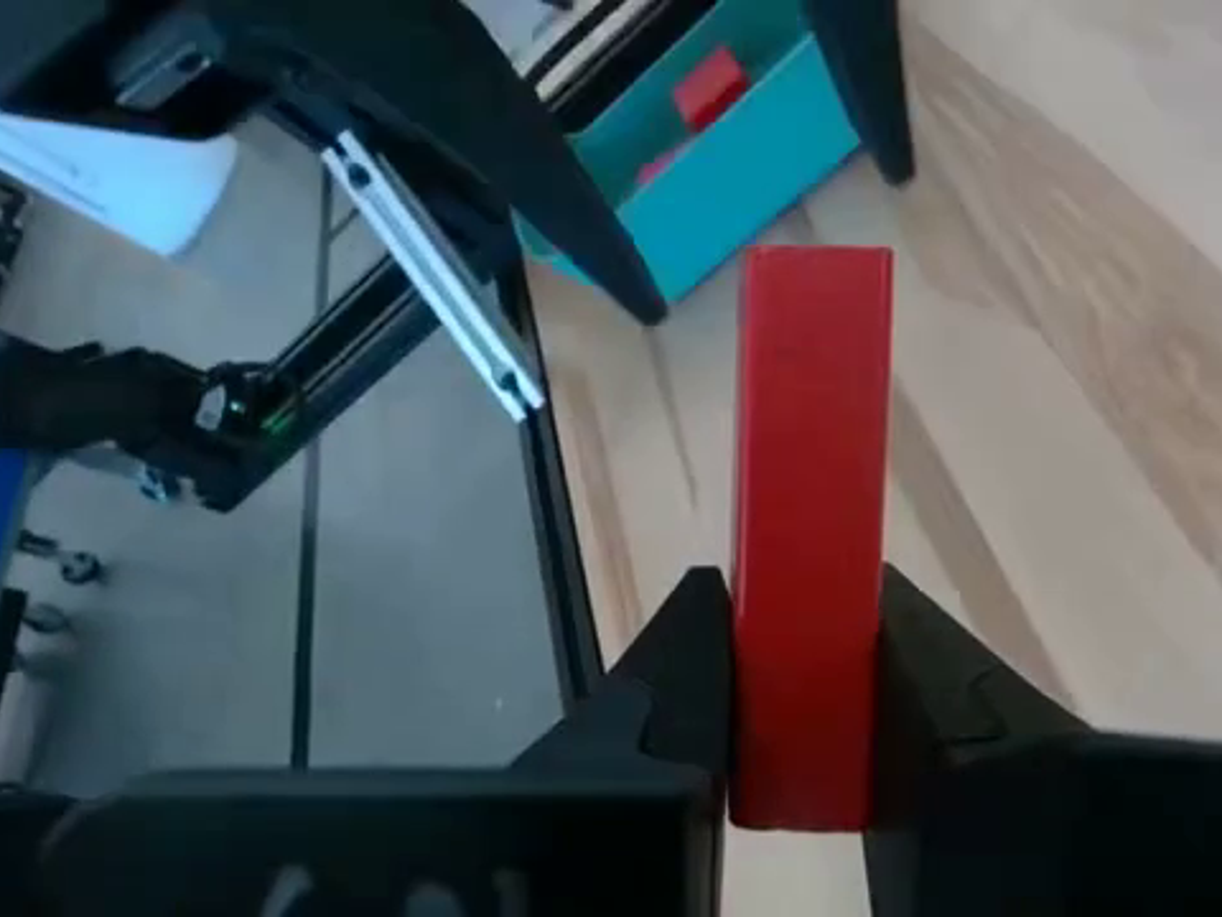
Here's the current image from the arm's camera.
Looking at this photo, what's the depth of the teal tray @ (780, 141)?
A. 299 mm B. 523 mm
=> A
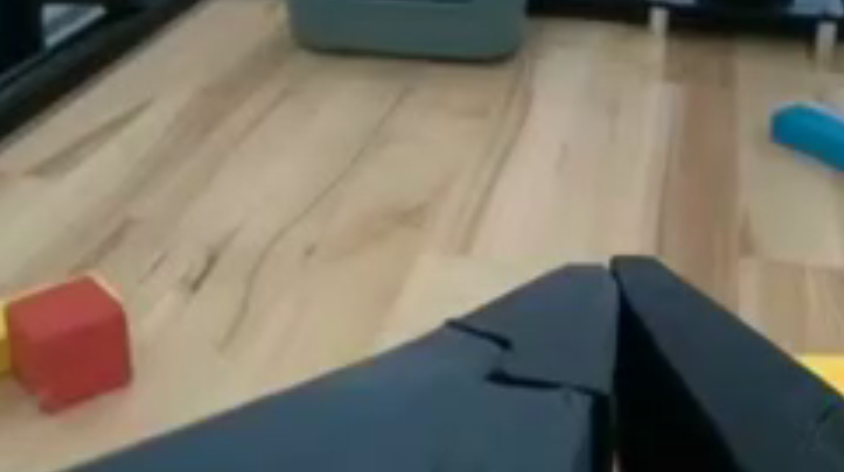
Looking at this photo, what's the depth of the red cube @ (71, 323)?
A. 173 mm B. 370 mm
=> B
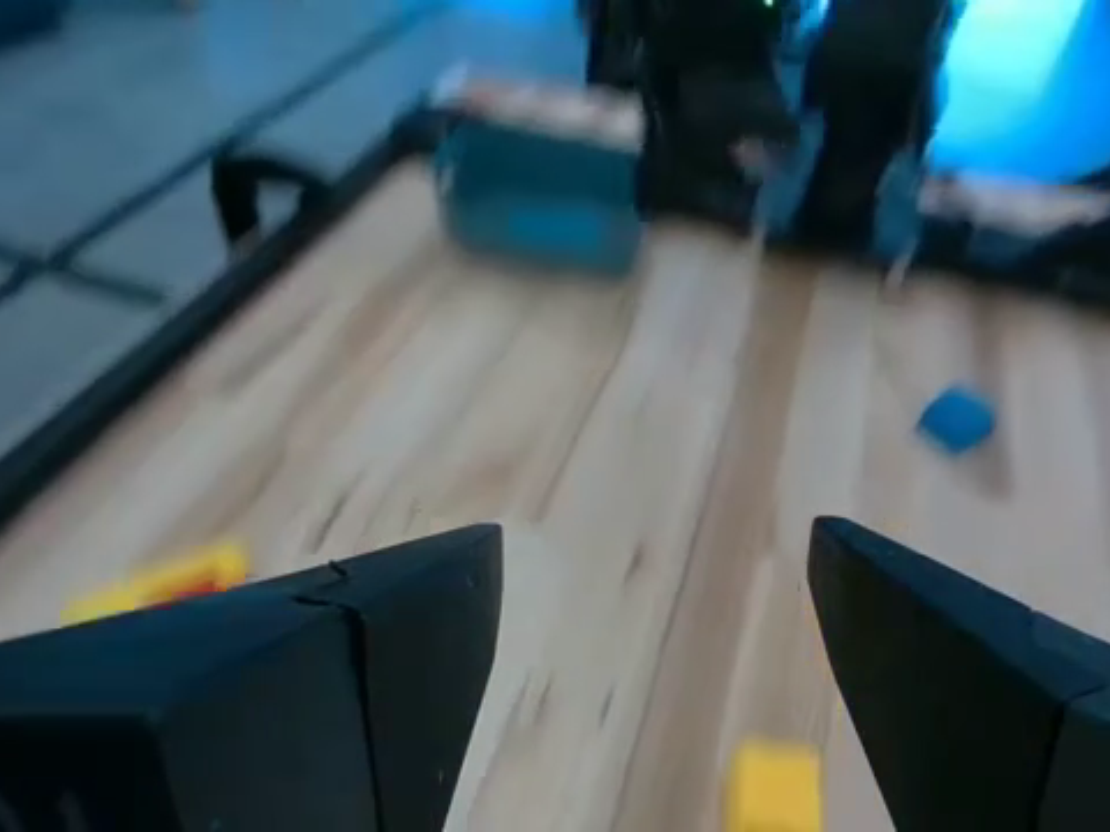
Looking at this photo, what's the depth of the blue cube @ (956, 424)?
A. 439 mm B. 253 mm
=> A
